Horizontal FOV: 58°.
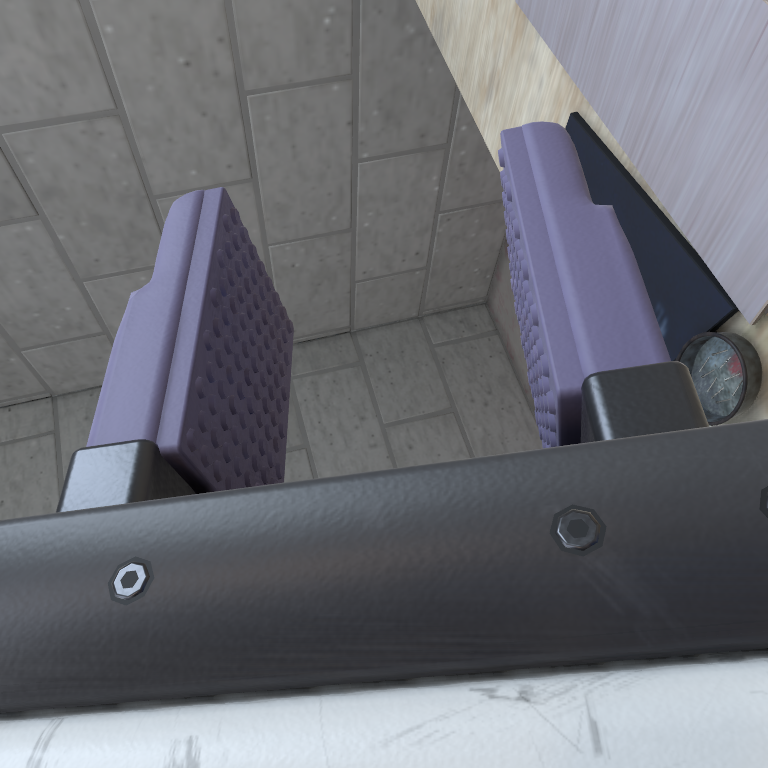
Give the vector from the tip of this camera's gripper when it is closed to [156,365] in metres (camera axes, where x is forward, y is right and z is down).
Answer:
(-0.034, -0.030, 0.024)

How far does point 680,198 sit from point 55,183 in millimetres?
1259

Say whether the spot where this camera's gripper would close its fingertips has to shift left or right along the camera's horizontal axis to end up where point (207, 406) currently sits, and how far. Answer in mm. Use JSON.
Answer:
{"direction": "left", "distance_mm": 24}

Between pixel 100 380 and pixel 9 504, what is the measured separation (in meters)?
0.411

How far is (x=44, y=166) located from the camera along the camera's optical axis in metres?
1.354

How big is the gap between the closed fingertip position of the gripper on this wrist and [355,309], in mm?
1974

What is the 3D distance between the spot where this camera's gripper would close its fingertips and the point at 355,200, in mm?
1612

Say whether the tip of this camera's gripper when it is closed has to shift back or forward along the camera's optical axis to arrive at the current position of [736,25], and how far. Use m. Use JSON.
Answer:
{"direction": "forward", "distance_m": 0.316}

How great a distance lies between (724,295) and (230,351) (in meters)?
0.494

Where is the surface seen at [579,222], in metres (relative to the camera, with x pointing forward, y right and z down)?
(0.093, 0.026, -0.022)

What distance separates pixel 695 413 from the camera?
72 millimetres

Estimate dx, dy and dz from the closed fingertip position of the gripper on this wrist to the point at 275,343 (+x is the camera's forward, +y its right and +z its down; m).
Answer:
(0.003, -0.020, 0.018)

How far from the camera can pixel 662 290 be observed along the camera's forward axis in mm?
584

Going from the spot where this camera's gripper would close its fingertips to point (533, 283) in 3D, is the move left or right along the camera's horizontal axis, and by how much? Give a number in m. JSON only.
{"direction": "right", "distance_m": 0.020}

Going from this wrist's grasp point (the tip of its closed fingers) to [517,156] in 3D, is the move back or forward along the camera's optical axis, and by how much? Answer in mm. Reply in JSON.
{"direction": "back", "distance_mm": 24}

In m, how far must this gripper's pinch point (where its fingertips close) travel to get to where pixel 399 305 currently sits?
2.022

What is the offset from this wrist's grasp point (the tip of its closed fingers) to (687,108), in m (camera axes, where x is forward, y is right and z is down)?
(0.377, 0.220, -0.173)

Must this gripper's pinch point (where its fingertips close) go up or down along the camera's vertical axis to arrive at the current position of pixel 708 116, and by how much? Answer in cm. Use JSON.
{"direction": "up", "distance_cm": 16.0}

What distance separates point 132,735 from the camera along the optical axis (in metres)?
0.060

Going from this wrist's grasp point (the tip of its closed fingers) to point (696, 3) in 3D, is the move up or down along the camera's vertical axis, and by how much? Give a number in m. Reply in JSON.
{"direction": "up", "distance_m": 0.232}
